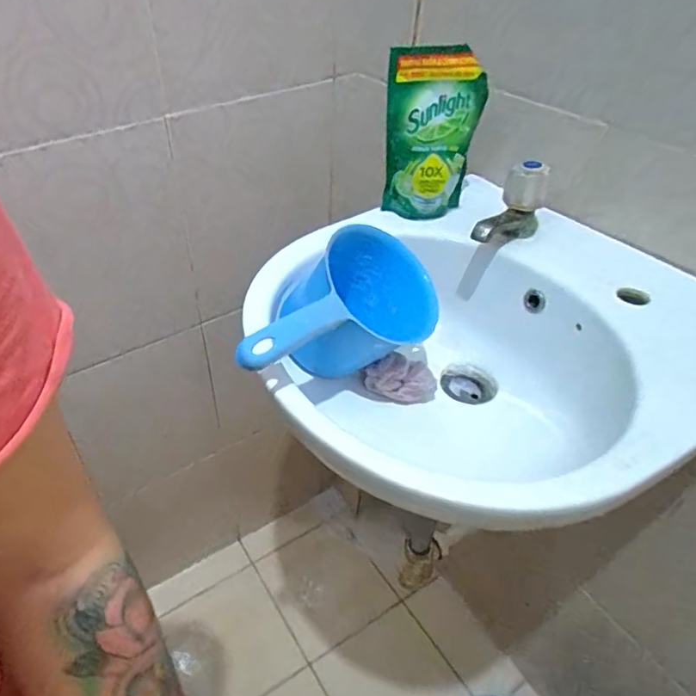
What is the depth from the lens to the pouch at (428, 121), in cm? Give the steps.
Opposite edges: (439, 45), (430, 219)
True span across the line of sight ≈ 19.9 cm
Apparent span = √((439 - 430)² + (219 - 45)²) = 174 px
Focal length ≈ 530 px
Depth = focal length · true span / apparent span = 530 · 19.9 / 174 = 60.6 cm
